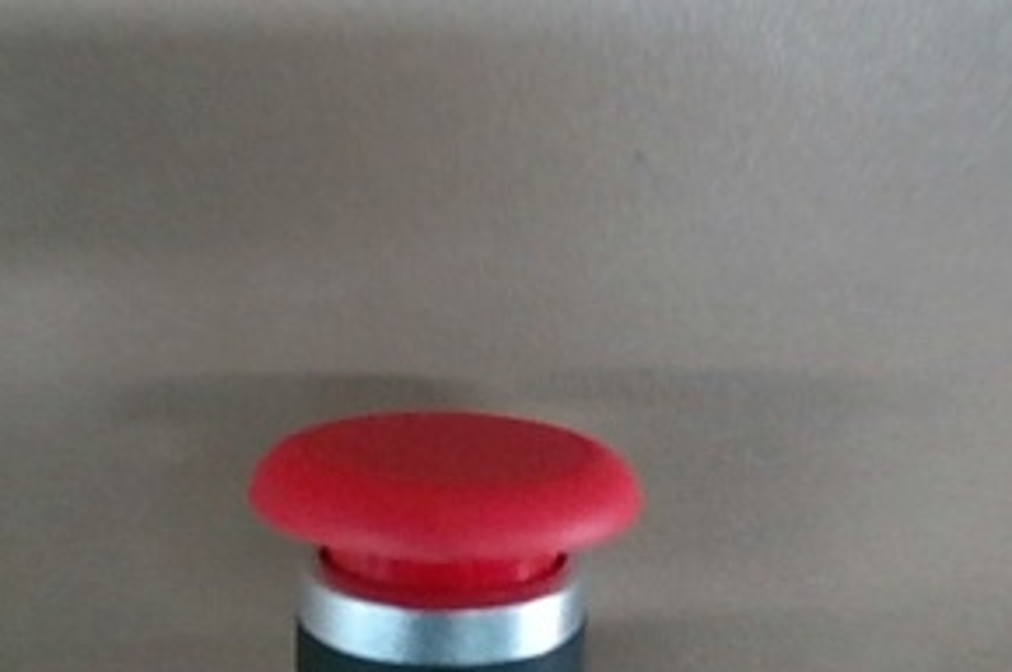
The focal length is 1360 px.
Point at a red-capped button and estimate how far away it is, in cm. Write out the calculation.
Position in the image: (439, 509)
Opposite edges: (260, 511), (635, 511)
Size in pixels = 635 - 260 = 375 px
Physical size ≈ 3.8 cm
Distance = focal length * physical size / size in pixels = 1360 * 3.8 / 375 = 13.8 cm
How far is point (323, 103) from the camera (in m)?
0.168
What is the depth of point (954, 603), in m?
0.187
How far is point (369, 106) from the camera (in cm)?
16.9
